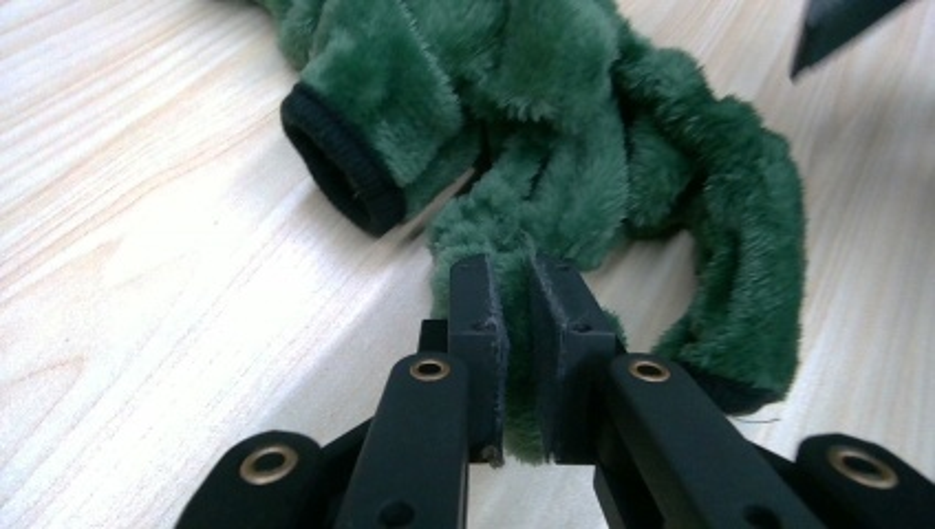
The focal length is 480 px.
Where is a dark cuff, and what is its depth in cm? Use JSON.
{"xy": [351, 177], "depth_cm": 13.5}
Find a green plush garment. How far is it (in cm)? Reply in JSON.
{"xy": [517, 89], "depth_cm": 12.9}
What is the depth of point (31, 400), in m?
0.13
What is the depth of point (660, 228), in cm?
16.4
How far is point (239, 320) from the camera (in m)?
0.14
